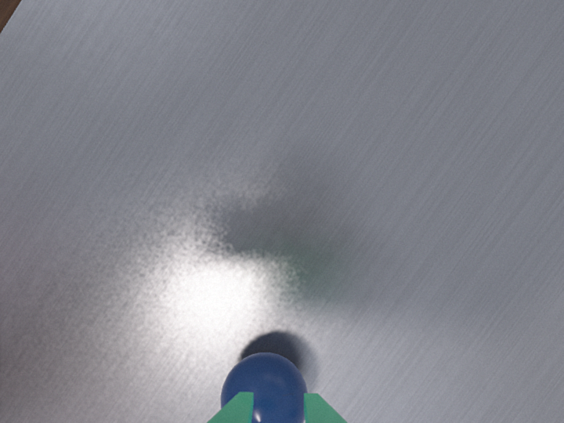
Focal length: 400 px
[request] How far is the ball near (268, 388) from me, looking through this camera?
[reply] Approx. 14.8 cm.
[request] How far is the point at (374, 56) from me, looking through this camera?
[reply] Approx. 17.4 cm.
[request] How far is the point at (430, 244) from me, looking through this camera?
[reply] Approx. 17.6 cm.
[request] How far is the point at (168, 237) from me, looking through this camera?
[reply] Approx. 18.0 cm.
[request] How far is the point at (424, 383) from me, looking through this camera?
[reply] Approx. 17.8 cm.
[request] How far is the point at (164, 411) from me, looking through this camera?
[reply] Approx. 18.2 cm.
